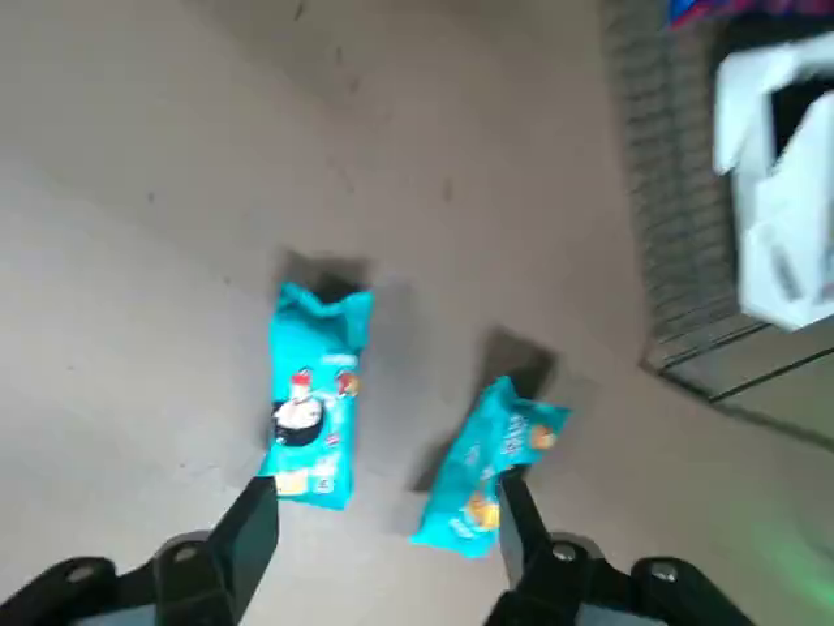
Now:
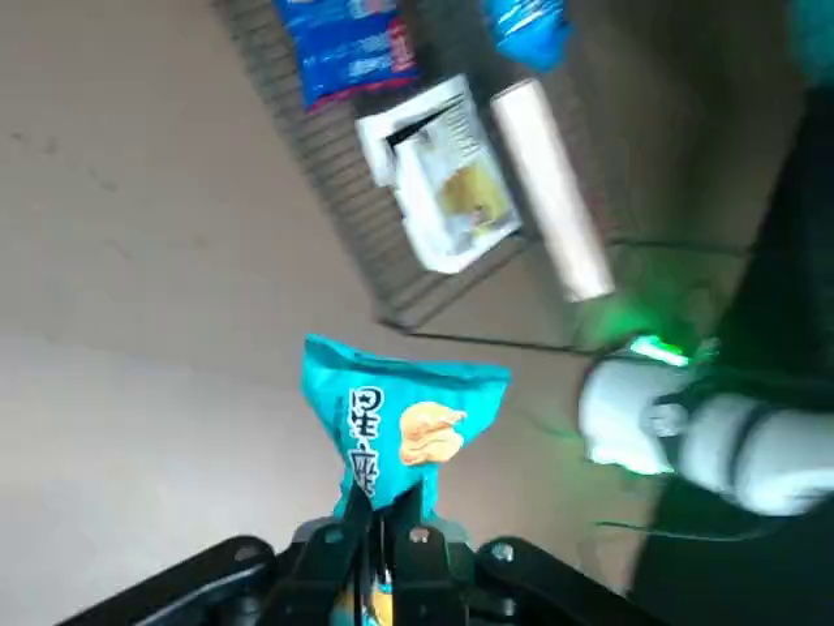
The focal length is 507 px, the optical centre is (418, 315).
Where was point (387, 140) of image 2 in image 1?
[780, 93]
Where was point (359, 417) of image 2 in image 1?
moved
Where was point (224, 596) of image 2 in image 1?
on the gripper
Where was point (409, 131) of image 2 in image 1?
[829, 82]
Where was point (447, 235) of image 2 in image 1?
[818, 270]
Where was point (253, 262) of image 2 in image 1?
[508, 240]
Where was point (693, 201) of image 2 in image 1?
out of view
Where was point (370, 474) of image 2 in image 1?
moved
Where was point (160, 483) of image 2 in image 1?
[303, 507]
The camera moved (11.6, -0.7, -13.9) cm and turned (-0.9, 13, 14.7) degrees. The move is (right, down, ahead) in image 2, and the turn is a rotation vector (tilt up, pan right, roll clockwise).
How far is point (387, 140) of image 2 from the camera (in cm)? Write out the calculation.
Same point in image 1: (780, 93)
Lens distortion: small
Corrected for the turn = (780, 93) rotated by (0.9, -13, -14.7) degrees = (572, 46)
Parallax in x = 572 - 387 = 185 px
Pixels from centre = 572 - 418 = 154 px
Depth = (focal length · move right - pixels from centre · move ahead) / parallax = (507 · 11.6 - 154 · (-13.9)) / 185 = (5881.2 - (-2140.6)) / 185 = 8021.8 / 185 = 43.4 cm
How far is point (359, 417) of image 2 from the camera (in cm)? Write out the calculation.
Same point in image 1: it moved, so can't triangulate
Depth by eye ≈ 13.5 cm
